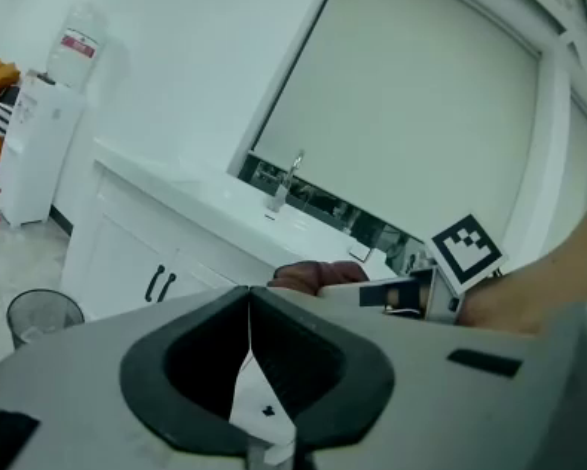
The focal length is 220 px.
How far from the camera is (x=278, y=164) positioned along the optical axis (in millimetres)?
1105

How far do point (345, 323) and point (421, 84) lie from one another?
4.746ft

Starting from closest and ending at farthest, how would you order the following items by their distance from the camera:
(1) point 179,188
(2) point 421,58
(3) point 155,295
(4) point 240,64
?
(1) point 179,188 → (3) point 155,295 → (4) point 240,64 → (2) point 421,58

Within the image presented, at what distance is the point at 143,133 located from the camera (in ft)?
2.875

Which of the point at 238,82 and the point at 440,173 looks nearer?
the point at 238,82

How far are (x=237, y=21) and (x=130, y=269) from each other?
1217 mm

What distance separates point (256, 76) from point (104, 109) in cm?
89.6

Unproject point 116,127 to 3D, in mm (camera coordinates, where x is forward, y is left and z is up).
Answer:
(861, 932, 540)

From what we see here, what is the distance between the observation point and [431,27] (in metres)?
0.947

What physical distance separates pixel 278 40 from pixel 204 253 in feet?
3.328

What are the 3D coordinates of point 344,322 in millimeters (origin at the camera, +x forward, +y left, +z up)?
(86, -19, -32)

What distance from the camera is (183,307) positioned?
84 mm

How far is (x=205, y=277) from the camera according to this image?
52.2 centimetres

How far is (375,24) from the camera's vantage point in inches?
37.17

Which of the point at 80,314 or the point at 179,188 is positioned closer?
the point at 179,188

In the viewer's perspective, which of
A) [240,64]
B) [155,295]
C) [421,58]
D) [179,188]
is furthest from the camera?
[421,58]

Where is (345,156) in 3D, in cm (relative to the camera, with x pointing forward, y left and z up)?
(110.4, -27.4, 38.5)

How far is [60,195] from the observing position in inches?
36.80

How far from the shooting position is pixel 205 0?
0.735m

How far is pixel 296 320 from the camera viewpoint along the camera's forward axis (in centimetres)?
8.5

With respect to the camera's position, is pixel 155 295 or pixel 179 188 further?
pixel 155 295

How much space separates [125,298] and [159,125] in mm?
815

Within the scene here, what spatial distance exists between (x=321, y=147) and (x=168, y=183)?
33.35 inches
